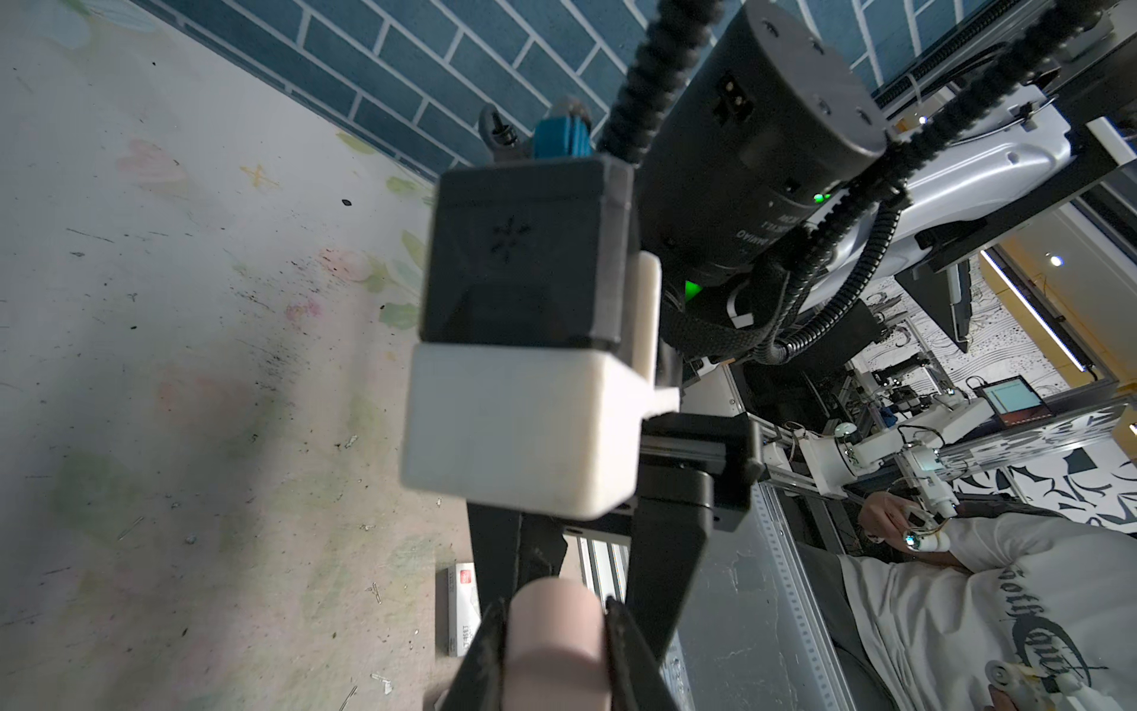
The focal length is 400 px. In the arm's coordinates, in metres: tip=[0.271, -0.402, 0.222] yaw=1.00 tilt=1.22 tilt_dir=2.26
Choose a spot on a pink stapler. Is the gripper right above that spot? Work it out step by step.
Pink stapler: pixel (554, 634)
Going straight down, the gripper lands at: (309, 671)
Error right in the picture ≈ -0.012 m (as if seen from straight overhead; perspective puts the point's pixel right of the landing spot)
Error up in the picture ≈ -0.005 m (as if seen from straight overhead; perspective puts the point's pixel above the landing spot)
Picture right, in the arm's axes = (cos(yaw), sin(yaw)) = (cos(1.00), sin(1.00)) = (0.540, 0.841)
Picture up, in the arm's axes = (-sin(yaw), cos(yaw)) = (-0.841, 0.540)
Move = error right × picture right + error up × picture up = -0.012 × (0.540, 0.841) + (-0.005) × (-0.841, 0.540) = (-0.002, -0.013) m
New position = tip + move = (0.271, -0.402) + (-0.002, -0.013) = (0.269, -0.415) m
Length of the move = √((-0.002)² + (-0.013)²) = 0.013 m
Lined up (within 0.02 m)? 0.013 < 0.02, so yes
